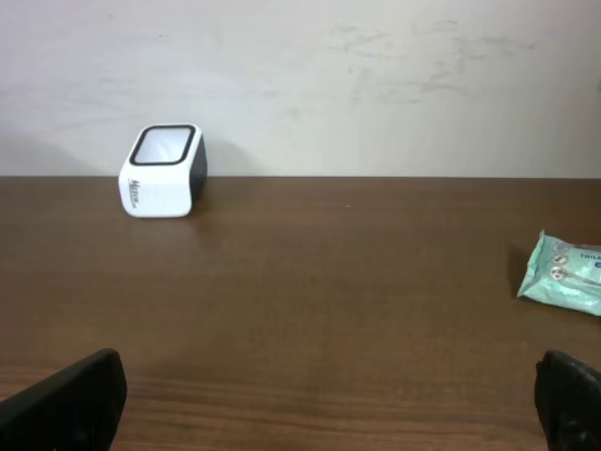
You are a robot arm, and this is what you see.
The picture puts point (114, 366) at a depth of 9.5 cm.
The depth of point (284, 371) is 31.0 cm.
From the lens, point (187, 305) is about 38.5 cm away.
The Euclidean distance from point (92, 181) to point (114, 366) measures 64.1 cm.
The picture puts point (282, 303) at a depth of 37.8 cm.
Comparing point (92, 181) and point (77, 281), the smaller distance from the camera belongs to point (77, 281).
